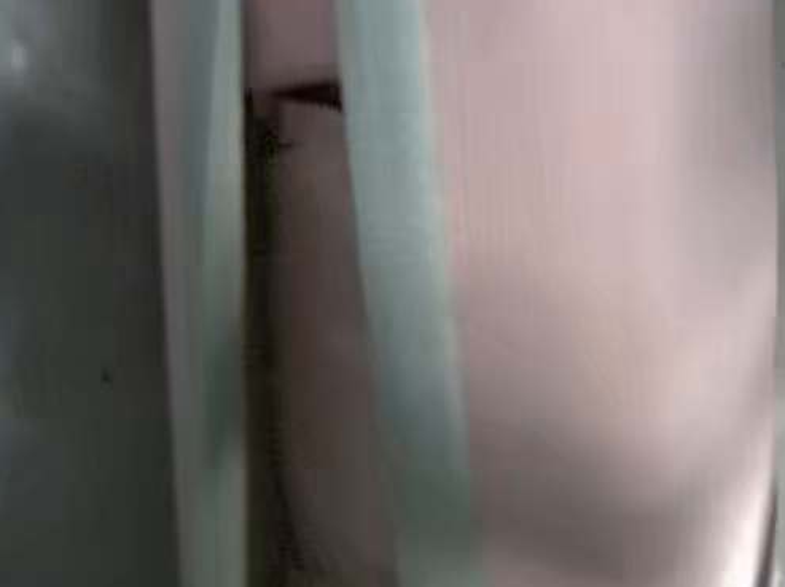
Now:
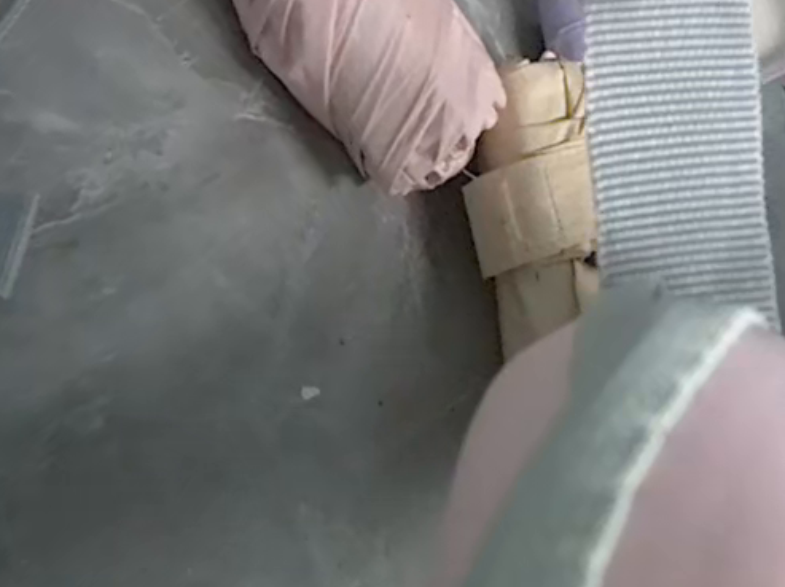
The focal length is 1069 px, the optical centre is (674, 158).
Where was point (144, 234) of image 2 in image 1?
out of view
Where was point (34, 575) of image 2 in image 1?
out of view
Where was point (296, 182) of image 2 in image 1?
out of view
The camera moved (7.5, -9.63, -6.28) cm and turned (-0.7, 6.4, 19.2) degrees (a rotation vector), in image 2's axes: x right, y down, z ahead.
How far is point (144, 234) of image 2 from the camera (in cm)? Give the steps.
In image 1: out of view, so can't triangulate
Estimated depth ≈ 26.9 cm
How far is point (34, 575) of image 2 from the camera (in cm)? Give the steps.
In image 1: out of view, so can't triangulate
Estimated depth ≈ 22.0 cm
